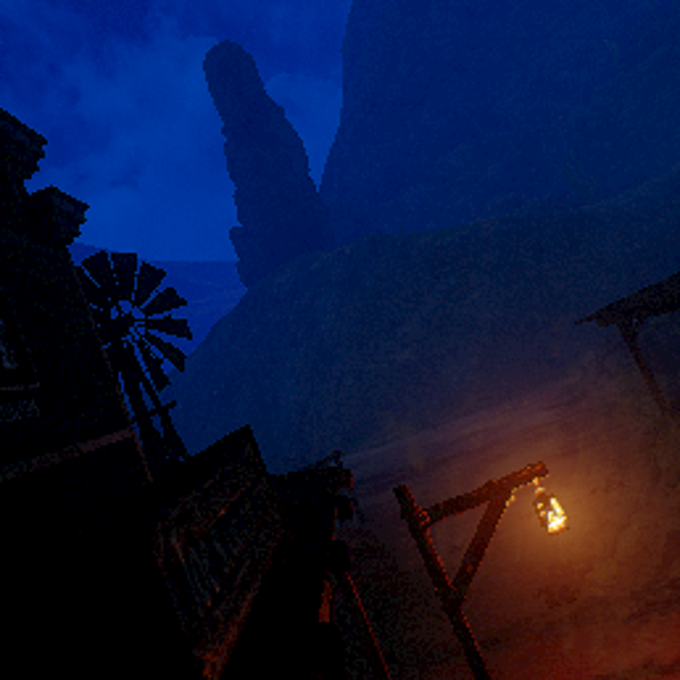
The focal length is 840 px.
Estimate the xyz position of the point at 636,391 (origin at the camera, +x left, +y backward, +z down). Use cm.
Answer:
(-1039, -3392, 157)

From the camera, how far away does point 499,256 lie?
183 feet

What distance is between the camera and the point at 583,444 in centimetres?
2775

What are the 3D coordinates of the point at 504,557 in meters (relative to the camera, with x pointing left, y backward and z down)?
(-3.15, -19.08, 4.32)

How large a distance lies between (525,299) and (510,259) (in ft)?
11.8

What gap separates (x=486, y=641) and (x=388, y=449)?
98.8 feet

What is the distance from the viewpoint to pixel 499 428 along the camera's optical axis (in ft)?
124

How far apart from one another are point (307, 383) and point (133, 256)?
45326 mm

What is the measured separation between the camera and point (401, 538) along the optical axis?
24110 mm

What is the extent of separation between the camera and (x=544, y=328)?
168 feet

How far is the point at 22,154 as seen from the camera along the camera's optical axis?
960 centimetres

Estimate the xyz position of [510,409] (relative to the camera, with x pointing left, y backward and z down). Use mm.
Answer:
(-7304, -41494, 2871)

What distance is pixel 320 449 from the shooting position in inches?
2154

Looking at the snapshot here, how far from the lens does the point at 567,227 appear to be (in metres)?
58.7

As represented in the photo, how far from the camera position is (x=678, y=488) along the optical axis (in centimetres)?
1948
